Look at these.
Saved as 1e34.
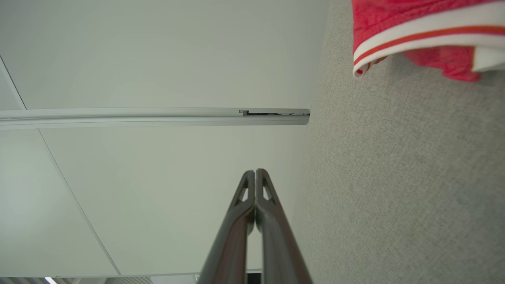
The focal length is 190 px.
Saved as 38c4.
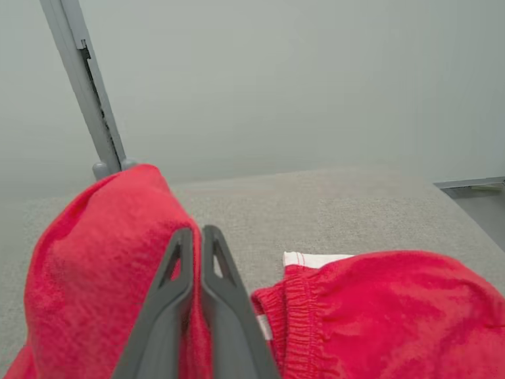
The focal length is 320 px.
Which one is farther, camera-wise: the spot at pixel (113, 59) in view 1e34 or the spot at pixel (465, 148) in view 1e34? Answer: The spot at pixel (113, 59) in view 1e34
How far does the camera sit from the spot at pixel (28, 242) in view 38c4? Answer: About 12.5 inches
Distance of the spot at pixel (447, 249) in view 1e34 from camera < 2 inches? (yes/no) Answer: No
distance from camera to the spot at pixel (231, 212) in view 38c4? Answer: About 14.5 inches
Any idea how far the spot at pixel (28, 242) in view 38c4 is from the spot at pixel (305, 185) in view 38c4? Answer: About 13.0 inches
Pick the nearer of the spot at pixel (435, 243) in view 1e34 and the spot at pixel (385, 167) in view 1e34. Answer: The spot at pixel (435, 243) in view 1e34
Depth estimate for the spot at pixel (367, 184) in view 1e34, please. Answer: About 8.5 inches
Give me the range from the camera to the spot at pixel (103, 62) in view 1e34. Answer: About 21.1 inches
